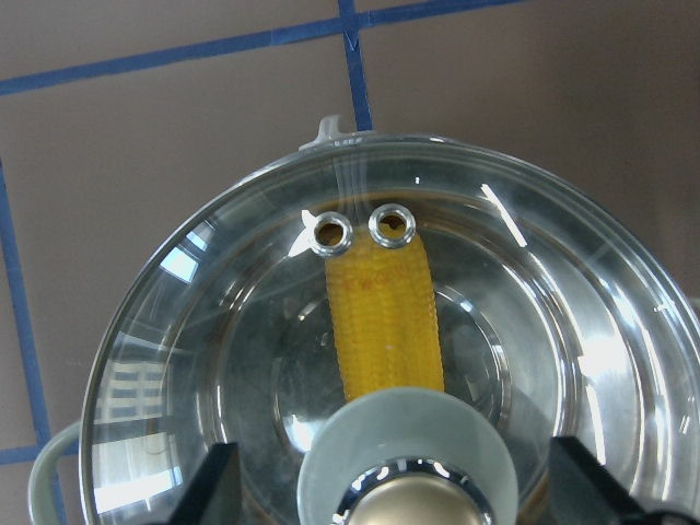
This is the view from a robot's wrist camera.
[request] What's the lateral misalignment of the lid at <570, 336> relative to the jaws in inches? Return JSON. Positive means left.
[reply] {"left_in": -3.6}
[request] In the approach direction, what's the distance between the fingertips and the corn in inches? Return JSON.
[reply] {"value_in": 2.8}
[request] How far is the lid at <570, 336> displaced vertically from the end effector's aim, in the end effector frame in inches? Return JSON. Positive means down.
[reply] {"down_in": -0.6}
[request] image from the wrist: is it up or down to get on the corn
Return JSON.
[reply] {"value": "up"}
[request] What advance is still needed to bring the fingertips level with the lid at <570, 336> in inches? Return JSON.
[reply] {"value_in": 3.3}
